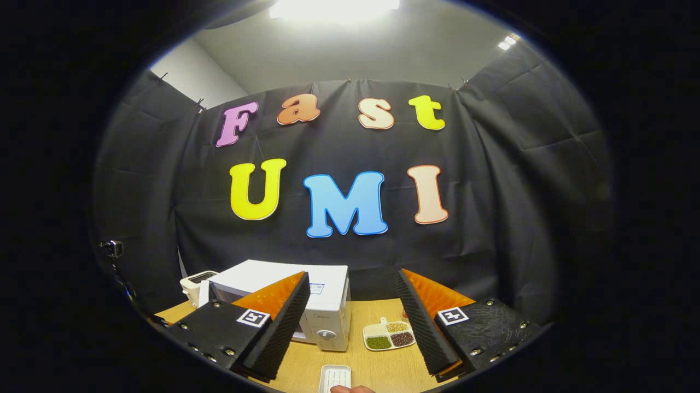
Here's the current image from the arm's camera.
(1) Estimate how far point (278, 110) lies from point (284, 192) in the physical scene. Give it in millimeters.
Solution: around 547 millimeters
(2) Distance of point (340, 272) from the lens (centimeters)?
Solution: around 53 centimeters
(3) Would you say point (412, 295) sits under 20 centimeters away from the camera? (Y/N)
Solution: Y
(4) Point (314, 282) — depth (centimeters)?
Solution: around 45 centimeters
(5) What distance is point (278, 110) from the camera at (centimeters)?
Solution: around 80 centimeters
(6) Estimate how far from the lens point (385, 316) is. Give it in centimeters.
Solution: around 54 centimeters
